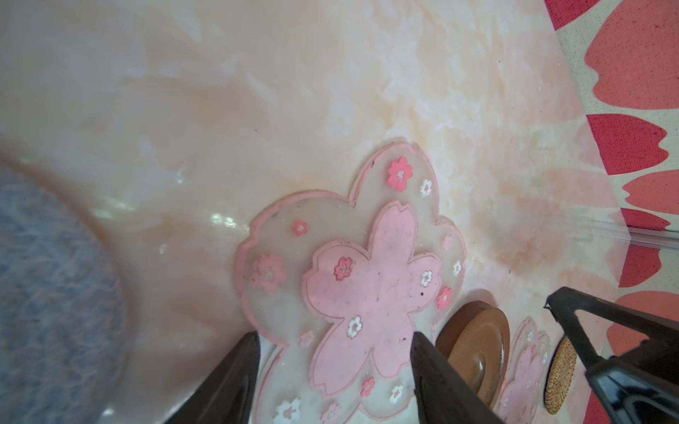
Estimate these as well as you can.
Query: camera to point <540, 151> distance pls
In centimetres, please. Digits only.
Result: 22
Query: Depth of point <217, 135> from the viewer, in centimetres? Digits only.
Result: 8
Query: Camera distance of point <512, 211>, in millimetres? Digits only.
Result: 208
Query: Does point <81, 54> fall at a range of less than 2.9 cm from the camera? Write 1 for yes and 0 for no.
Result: 0
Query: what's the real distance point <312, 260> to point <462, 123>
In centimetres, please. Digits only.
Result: 13
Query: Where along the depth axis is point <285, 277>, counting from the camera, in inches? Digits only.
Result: 4
